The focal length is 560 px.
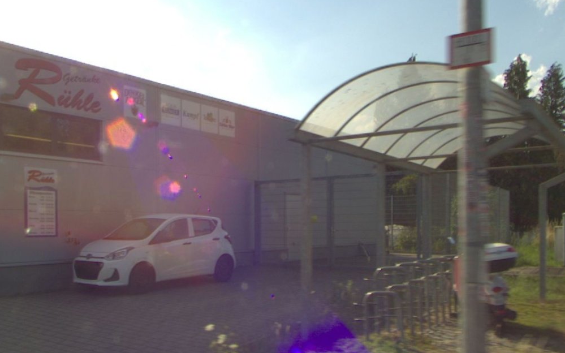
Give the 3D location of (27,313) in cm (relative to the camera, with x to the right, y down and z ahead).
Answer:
(-402, 207, 826)

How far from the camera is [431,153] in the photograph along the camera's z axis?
10.5m

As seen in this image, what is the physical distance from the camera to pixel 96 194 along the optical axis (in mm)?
11987

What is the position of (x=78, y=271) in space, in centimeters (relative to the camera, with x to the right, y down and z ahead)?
(-398, 177, 1035)

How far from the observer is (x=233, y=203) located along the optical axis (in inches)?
631

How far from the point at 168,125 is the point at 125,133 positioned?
4.73ft

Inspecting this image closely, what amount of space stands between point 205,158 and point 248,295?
18.6 ft

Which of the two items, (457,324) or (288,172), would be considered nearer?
(457,324)

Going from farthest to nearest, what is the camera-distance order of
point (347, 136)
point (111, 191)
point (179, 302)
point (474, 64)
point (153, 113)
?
point (153, 113)
point (111, 191)
point (179, 302)
point (347, 136)
point (474, 64)

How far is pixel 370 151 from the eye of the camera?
8.53m

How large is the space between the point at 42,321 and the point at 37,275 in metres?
3.11

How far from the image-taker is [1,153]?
10205 mm

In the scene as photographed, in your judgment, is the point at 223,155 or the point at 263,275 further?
the point at 223,155

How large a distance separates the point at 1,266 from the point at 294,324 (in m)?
6.04

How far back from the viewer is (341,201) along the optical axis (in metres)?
21.4

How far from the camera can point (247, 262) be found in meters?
16.3

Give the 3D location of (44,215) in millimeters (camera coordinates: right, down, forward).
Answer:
(-4859, 741, 10906)

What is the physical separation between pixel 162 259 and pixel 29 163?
128 inches

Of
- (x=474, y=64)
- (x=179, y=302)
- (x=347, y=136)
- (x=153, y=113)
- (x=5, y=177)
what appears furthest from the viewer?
(x=153, y=113)

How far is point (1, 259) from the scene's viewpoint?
10035 mm

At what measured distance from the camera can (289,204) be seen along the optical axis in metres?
18.5

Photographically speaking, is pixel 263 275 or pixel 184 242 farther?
pixel 263 275

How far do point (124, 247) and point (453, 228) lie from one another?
9.21 meters
